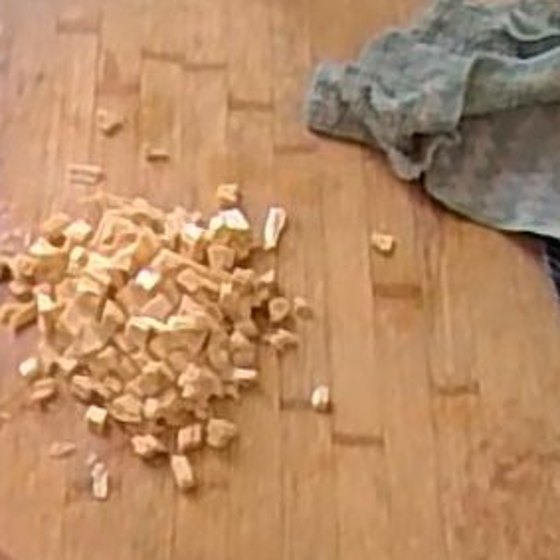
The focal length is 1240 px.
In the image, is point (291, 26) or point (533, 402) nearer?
point (533, 402)

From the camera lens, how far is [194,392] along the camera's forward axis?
20.17 inches

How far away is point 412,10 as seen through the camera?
0.648 metres

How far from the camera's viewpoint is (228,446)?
50.8 centimetres

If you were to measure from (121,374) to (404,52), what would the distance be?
212mm

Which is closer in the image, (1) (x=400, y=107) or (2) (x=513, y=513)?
(2) (x=513, y=513)

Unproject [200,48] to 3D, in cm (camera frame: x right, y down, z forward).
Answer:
(-3.9, -11.6, 64.0)

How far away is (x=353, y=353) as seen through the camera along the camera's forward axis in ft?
1.772

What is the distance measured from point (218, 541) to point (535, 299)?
180 millimetres

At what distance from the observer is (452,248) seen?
0.575 metres

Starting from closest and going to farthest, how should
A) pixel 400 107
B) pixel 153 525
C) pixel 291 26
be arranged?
pixel 153 525 → pixel 400 107 → pixel 291 26

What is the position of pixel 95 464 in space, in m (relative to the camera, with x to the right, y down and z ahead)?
(-0.075, 0.075, 0.505)

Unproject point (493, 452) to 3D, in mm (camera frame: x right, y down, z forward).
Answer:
(90, 72, 513)

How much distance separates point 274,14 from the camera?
0.650 meters

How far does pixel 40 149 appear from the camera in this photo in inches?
23.95

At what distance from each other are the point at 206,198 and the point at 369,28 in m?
0.144

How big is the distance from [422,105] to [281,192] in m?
0.078

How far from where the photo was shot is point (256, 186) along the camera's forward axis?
0.590 m

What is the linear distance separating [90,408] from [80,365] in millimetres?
19

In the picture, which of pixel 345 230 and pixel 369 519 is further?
pixel 345 230

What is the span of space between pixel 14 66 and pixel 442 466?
29.5 cm

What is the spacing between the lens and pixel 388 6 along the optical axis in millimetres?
662

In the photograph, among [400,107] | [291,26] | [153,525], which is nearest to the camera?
[153,525]
